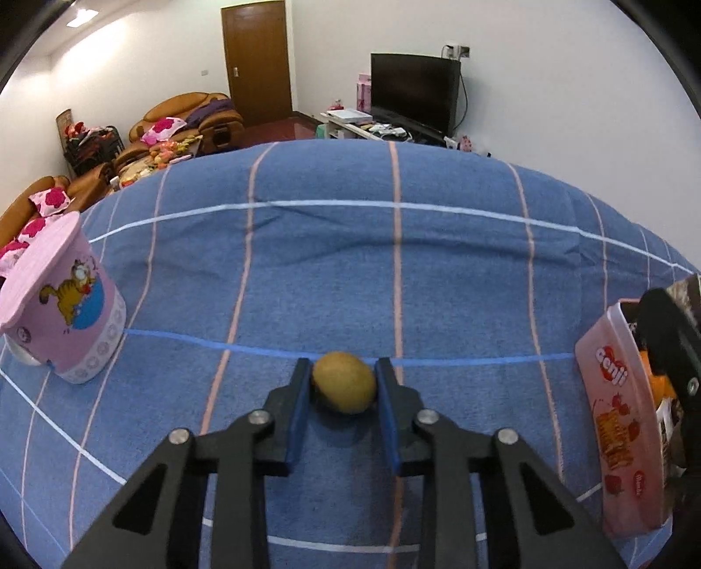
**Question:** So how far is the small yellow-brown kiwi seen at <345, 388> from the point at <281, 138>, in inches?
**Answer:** Around 131.3 in

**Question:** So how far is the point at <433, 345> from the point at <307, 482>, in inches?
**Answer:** Around 3.6 in

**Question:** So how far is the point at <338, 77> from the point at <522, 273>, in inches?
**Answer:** Around 116.1 in

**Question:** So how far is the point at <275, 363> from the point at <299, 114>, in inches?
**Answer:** Around 171.5 in

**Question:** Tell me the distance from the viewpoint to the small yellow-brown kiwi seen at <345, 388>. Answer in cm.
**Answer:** Around 10.2 cm

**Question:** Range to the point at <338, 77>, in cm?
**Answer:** Around 204.1 cm

